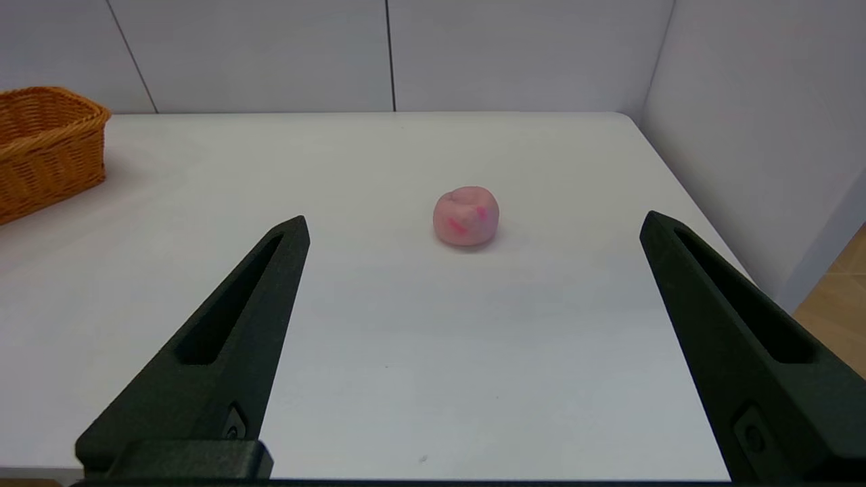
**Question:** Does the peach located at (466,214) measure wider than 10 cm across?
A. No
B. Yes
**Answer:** A

